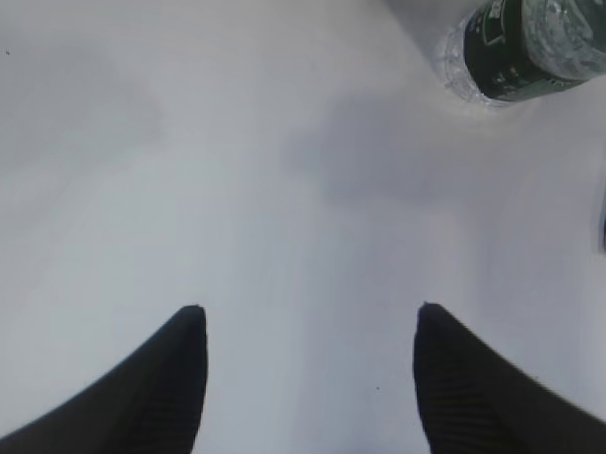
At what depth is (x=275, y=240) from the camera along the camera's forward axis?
0.902 ft

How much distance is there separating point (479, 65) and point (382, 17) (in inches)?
2.54

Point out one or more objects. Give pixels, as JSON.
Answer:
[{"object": "water bottle", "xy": [525, 40]}]

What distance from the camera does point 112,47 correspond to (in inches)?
9.94

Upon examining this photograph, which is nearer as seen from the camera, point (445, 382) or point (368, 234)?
point (445, 382)

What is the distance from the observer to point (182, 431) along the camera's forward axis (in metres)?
0.10

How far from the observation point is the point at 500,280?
0.30 m

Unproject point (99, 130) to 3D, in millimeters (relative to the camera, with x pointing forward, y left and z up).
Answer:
(254, 107, 51)

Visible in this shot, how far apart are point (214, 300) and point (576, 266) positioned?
226 millimetres

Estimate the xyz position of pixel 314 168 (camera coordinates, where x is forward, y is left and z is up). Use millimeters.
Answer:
(276, -7, 33)

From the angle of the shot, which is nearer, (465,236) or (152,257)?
(152,257)

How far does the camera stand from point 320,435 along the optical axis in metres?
0.29

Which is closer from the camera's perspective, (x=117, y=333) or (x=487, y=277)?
(x=117, y=333)

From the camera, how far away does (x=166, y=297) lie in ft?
0.88

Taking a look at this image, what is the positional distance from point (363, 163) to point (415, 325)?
0.334 ft

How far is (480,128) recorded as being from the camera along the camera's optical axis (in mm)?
292

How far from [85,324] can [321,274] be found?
0.13 metres

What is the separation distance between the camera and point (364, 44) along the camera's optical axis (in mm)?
275
